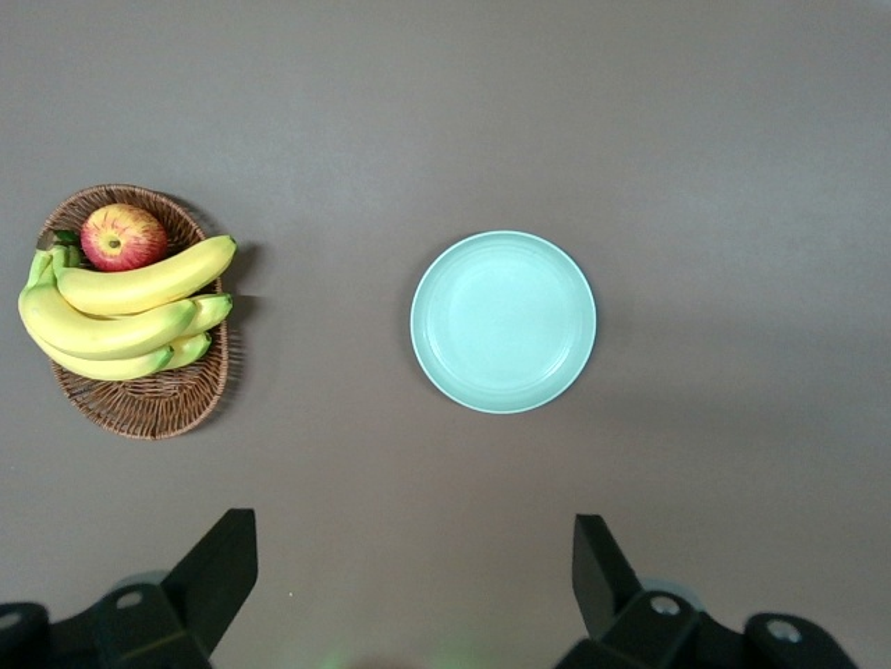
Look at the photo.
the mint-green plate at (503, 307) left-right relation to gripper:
right
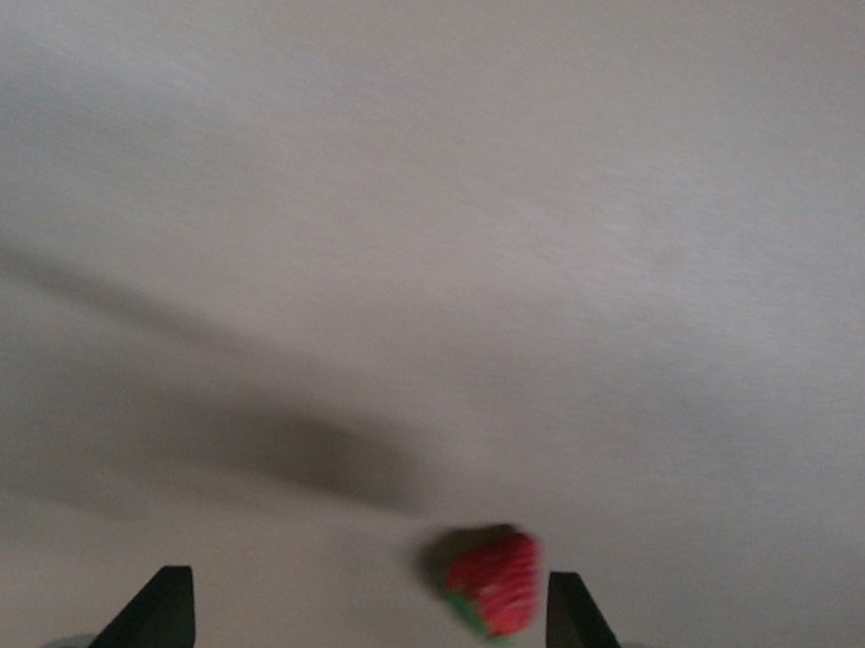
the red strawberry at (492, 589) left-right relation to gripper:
right
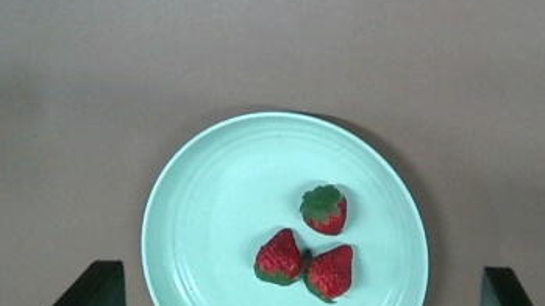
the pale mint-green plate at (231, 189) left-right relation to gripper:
left
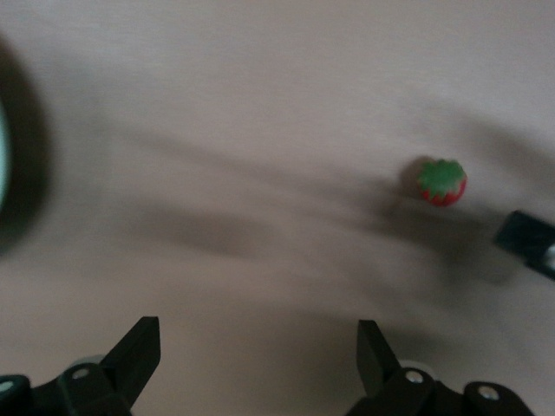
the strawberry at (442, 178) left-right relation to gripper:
right
